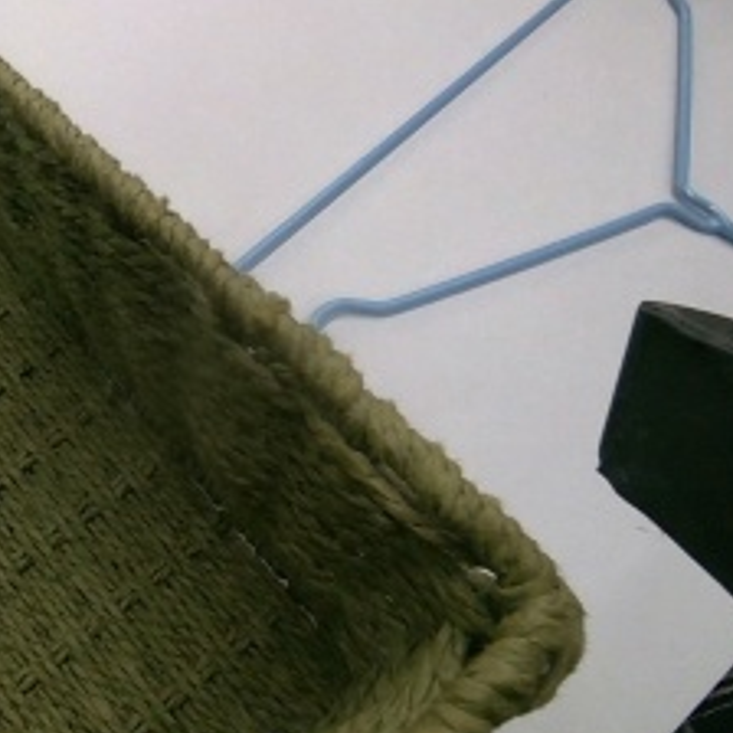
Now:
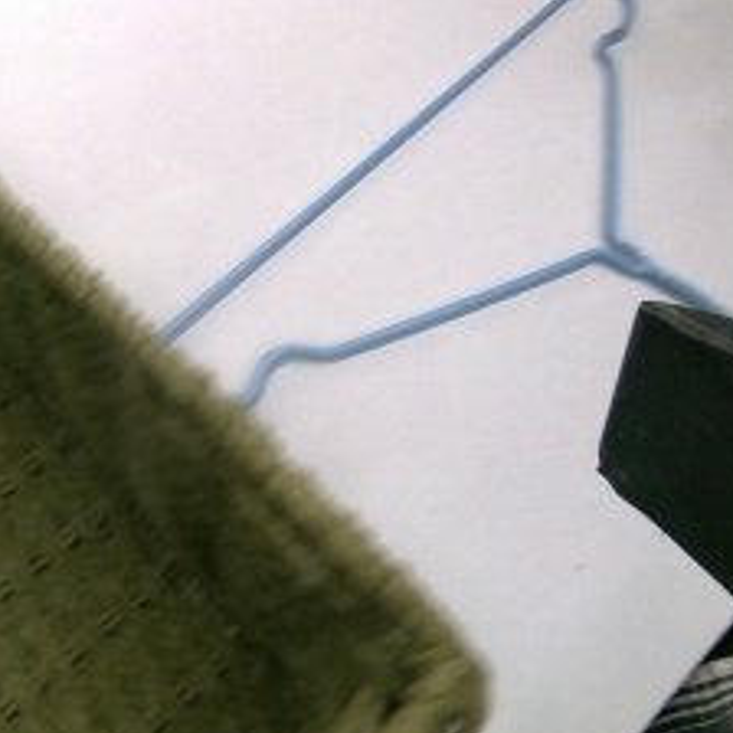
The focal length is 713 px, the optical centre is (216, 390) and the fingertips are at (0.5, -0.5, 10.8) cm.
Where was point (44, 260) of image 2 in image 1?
[114, 183]
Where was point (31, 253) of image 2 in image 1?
[100, 176]
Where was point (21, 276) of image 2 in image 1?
[83, 207]
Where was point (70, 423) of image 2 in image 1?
[122, 370]
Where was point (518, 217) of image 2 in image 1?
[582, 169]
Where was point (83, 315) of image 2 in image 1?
[152, 243]
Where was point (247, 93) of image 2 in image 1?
[297, 42]
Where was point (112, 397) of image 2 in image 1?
[172, 335]
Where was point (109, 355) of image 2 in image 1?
[173, 287]
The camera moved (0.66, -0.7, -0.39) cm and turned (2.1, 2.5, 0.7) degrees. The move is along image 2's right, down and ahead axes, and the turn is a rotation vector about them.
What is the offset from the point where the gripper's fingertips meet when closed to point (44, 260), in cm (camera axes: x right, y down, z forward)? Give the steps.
In image 1: (114, 183)
Lens distortion: small
Corrected for the turn = (114, 183) rotated by (-2.1, -2.5, -0.7) degrees = (81, 211)
Shift in y = 211 - 260 = -49 px
Pixels from centre = 211 - 390 = -179 px
Depth = (focal length × move down - pixels from centre × move ahead) / shift = (713 × (-0.7) - (-179) × (-0.39)) / (-49) = (-499.1 - 69.81) / (-49) = -568.91 / (-49) = 11.6 cm
Right of the camera = (x - centre x) × depth / focal length = (44 - 216) × 11.6 / 713 = -2.8 cm
Down from the camera = (y - centre y) × depth / focal length = (260 - 390) × 11.6 / 713 = -2.1 cm
Offset = (right, down, depth) - fingertips = (-2.8, -2.1, 11.6) - (0.5, -0.5, 10.8) = (-3.3, -1.6, 0.8) cm
Would the fingertips close on that exact spot? maybe
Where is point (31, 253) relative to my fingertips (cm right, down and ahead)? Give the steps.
In image 1: (100, 176)
Lens distortion: small
Corrected for the turn = (100, 176) rotated by (-2.1, -2.5, -0.7) degrees = (67, 204)
Shift in y = 204 - 253 = -49 px
Pixels from centre = 204 - 390 = -186 px
Depth = (focal length × move down - pixels from centre × move ahead) / shift = (713 × (-0.7) - (-186) × (-0.39)) / (-49) = (-499.1 - 72.54) / (-49) = -571.64 / (-49) = 11.7 cm
Right of the camera = (x - centre x) × depth / focal length = (31 - 216) × 11.7 / 713 = -3.0 cm
Down from the camera = (y - centre y) × depth / focal length = (253 - 390) × 11.7 / 713 = -2.2 cm
Offset = (right, down, depth) - fingertips = (-3.0, -2.2, 11.7) - (0.5, -0.5, 10.8) = (-3.5, -1.7, 0.9) cm
Would the fingertips close on that exact spot? maybe
